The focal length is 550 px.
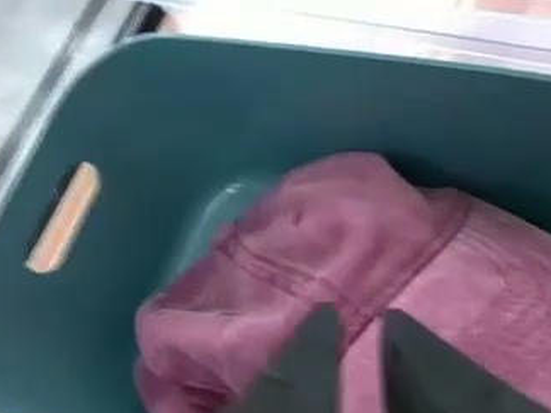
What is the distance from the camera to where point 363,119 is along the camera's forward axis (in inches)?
9.94

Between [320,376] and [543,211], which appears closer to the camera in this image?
[320,376]

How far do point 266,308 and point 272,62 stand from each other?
4.24 inches

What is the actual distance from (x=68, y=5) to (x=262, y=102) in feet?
7.092

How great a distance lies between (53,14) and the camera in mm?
2193

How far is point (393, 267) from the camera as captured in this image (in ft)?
0.667

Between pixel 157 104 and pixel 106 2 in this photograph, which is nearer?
pixel 157 104

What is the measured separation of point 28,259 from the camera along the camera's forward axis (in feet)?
0.923

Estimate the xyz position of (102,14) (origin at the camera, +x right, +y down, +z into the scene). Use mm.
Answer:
(-614, -688, 2082)

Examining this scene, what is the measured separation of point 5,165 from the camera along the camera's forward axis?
6.451 feet

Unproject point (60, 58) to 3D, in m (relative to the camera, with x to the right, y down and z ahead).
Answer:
(-0.762, -0.525, 2.073)

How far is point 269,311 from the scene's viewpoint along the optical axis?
0.721ft

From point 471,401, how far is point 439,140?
19.0 cm

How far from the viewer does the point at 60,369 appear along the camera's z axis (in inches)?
10.97

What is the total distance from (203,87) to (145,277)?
0.401ft

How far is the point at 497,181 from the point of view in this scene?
0.242m

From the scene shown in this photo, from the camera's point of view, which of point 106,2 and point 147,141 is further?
point 106,2

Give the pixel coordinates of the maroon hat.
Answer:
(391, 298)
